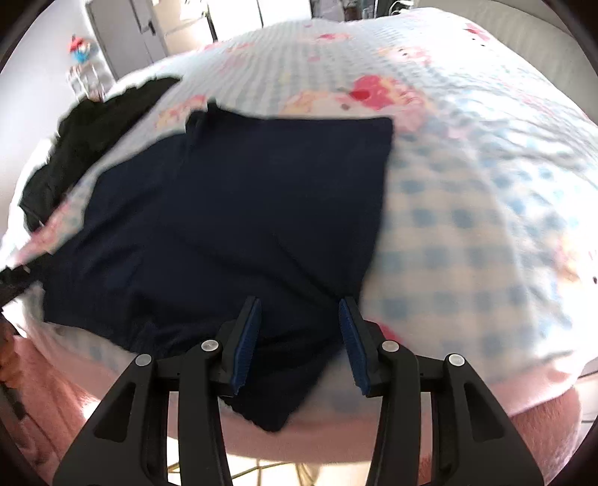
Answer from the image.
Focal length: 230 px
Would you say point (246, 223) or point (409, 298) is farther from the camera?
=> Point (246, 223).
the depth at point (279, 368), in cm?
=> 10.8 cm.
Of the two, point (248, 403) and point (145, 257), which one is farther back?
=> Point (145, 257).
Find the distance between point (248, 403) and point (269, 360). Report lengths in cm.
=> 3.0 cm.
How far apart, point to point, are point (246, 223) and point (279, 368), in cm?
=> 9.2 cm.
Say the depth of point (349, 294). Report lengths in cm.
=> 11.9 cm.
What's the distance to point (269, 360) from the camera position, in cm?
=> 10.9 cm.
